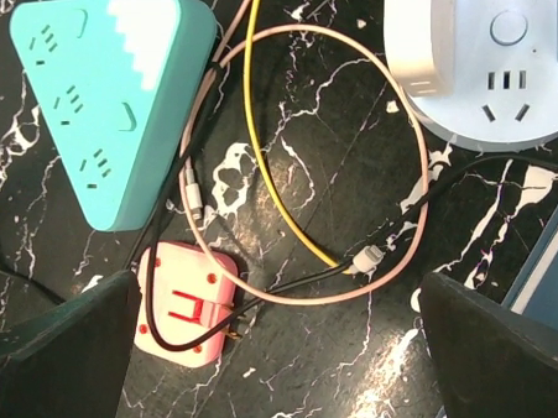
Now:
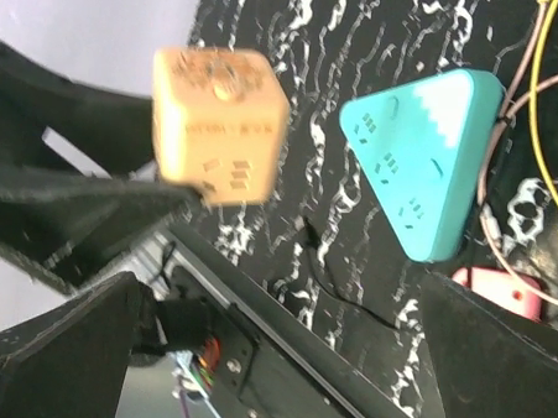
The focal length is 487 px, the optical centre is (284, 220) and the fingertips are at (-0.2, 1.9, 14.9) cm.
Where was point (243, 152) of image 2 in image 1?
out of view
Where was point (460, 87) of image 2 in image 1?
[164, 12]
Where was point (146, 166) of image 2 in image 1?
out of view
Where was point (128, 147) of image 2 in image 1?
out of view
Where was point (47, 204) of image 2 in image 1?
out of view
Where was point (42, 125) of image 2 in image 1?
out of view
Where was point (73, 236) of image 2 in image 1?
out of view
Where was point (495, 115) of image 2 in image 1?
[206, 59]
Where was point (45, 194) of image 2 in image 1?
out of view
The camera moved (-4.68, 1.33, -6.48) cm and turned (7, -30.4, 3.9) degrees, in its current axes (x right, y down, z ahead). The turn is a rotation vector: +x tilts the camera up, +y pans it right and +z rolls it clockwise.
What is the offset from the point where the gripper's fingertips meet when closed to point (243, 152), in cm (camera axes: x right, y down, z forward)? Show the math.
Match in image 1: out of view, so can't triangulate
Depth by eye: about 21.8 cm
Right of the camera = (x - centre x) * depth / focal length = (243 - 284) * 21.8 / 487 = -1.8 cm
Down from the camera = (y - centre y) * depth / focal length = (152 - 220) * 21.8 / 487 = -3.0 cm
From the fingertips = (right, down, depth) - fingertips = (-1.8, -3.0, 21.8) - (-0.2, 1.9, 14.9) = (-1.6, -4.9, 6.9) cm
If I closed now, would that point be between the fingertips? no
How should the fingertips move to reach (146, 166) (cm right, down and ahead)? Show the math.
Match in image 1: out of view, so can't triangulate
Depth by eye: about 28.8 cm
Right of the camera = (x - centre x) * depth / focal length = (146 - 284) * 28.8 / 487 = -8.2 cm
Down from the camera = (y - centre y) * depth / focal length = (166 - 220) * 28.8 / 487 = -3.2 cm
From the fingertips = (right, down, depth) - fingertips = (-8.2, -3.2, 28.8) - (-0.2, 1.9, 14.9) = (-8.0, -5.1, 13.9) cm
If I closed now, would that point be between the fingertips? no
